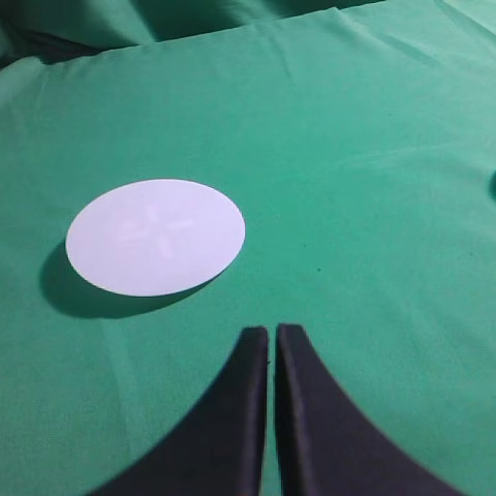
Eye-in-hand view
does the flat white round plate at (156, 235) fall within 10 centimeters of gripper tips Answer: nope
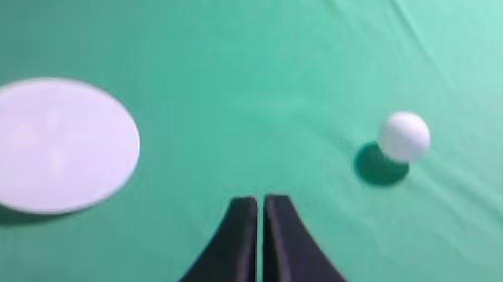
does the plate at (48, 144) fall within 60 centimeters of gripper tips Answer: yep
